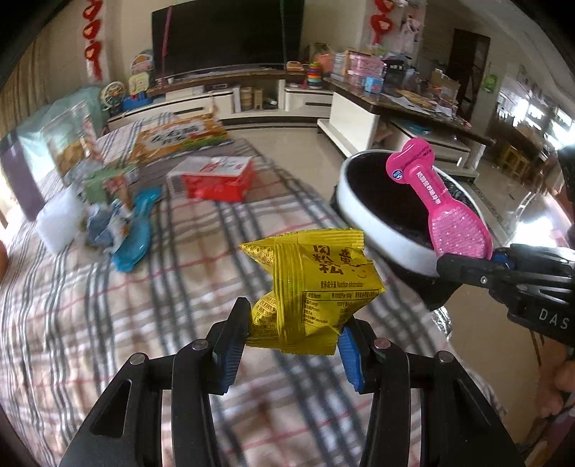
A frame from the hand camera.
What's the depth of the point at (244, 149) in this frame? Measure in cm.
30.5 centimetres
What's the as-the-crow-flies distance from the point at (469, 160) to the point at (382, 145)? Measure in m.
0.871 metres
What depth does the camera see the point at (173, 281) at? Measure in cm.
16.3 centimetres
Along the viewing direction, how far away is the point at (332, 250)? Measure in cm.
9.4 centimetres
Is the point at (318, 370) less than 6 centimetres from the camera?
No
